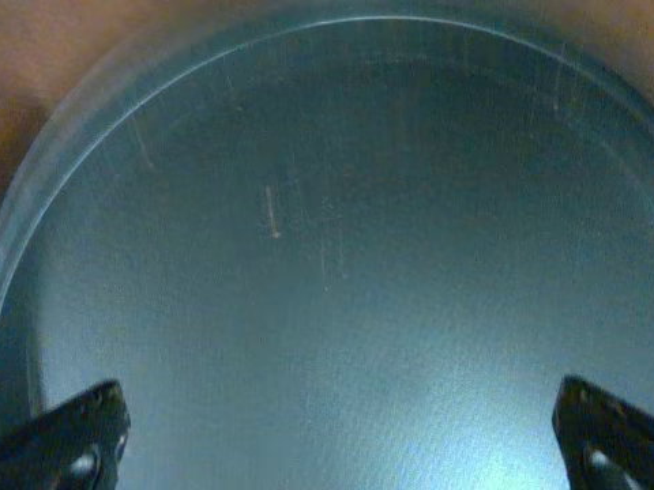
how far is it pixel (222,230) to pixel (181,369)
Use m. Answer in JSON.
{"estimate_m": 0.067}

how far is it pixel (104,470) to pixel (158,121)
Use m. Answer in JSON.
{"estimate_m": 0.143}

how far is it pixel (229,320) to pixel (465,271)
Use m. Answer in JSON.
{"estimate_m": 0.113}

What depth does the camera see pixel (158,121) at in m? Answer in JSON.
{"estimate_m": 0.190}

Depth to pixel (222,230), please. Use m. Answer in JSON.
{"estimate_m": 0.197}

